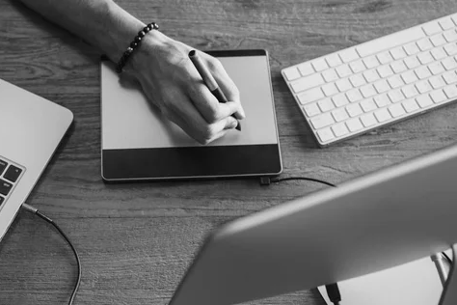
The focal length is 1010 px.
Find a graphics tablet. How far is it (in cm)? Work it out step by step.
Location: (173, 146)
Endpoints: (101, 140), (275, 121)
Apparent size = √((275 - 101)² + (140 - 121)²) = 175 px
True size ≈ 20.6 cm
Distance from the camera = focal length · true size / apparent size = 1010 · 20.6 / 175 = 118.9 cm
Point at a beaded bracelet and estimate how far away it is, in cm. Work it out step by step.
Location: (134, 45)
Endpoints: (116, 70), (152, 22)
Apparent size = √((152 - 116)² + (70 - 22)²) = 60 px
True size ≈ 7.4 cm
Distance from the camera = focal length · true size / apparent size = 1010 · 7.4 / 60 = 124.6 cm
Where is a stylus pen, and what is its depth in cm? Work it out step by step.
Location: (210, 81)
Endpoints: (190, 51), (241, 129)
Apparent size = √((241 - 190)² + (129 - 51)²) = 93 px
True size ≈ 10.9 cm
Distance from the camera = focal length · true size / apparent size = 1010 · 10.9 / 93 = 118.4 cm
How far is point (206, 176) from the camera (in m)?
1.17
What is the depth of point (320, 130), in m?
1.19
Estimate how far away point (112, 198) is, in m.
1.17
